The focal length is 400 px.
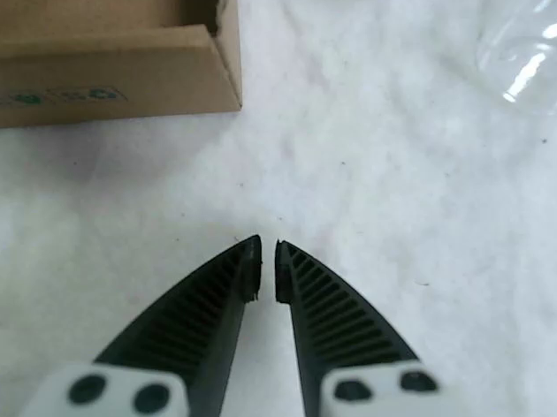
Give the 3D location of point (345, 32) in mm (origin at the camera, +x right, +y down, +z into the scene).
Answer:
(27, -72, 164)

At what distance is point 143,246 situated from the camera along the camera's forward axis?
0.158m

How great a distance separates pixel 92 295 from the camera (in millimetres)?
156

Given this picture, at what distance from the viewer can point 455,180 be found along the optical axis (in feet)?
0.506

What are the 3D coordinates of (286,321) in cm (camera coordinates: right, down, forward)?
(0.3, 4.2, 15.2)

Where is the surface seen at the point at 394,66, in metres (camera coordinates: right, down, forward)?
(0.047, -0.057, 0.162)

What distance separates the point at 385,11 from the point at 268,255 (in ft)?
0.363

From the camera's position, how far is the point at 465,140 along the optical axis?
156mm

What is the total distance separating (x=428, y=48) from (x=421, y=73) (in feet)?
0.037

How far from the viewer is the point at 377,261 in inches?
5.99

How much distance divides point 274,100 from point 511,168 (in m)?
0.094

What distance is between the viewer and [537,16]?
6.43 inches

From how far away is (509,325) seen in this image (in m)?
0.147

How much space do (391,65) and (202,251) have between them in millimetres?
106

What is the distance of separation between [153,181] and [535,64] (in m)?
0.159

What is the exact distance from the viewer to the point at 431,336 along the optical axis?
0.485 ft

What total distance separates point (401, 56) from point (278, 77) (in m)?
0.050

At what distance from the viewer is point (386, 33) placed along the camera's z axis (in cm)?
16.3
